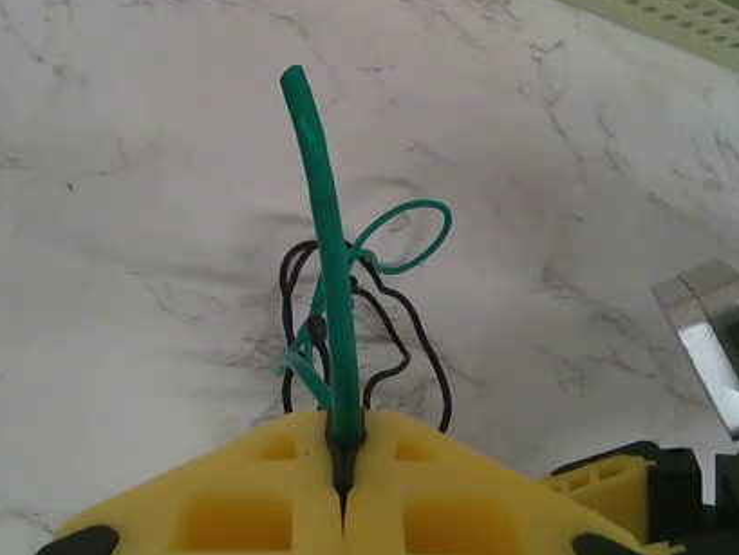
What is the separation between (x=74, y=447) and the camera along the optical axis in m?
0.23

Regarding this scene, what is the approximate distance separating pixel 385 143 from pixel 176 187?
0.10m

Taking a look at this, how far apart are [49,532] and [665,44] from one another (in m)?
0.41

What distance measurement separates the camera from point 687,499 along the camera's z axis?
233 millimetres

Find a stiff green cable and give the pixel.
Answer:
[320,203]

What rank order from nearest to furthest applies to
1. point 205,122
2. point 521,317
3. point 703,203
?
point 205,122
point 521,317
point 703,203

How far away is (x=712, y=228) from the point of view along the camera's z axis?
0.42 m

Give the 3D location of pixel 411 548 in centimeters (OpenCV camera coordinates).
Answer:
(0.4, 2.8, 7.5)

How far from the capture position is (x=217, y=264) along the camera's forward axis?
0.863 ft

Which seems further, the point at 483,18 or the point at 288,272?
the point at 483,18

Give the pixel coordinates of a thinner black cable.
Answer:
(394, 331)

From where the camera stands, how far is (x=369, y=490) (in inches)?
2.89

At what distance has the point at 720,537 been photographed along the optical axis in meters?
0.19

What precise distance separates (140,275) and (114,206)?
26 mm

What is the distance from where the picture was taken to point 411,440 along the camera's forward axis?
0.09m

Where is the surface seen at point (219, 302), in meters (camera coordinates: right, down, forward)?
(-0.056, 0.009, 0.261)

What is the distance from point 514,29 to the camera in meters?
0.36

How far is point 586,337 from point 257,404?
17.3 cm

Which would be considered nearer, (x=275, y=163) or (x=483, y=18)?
(x=275, y=163)
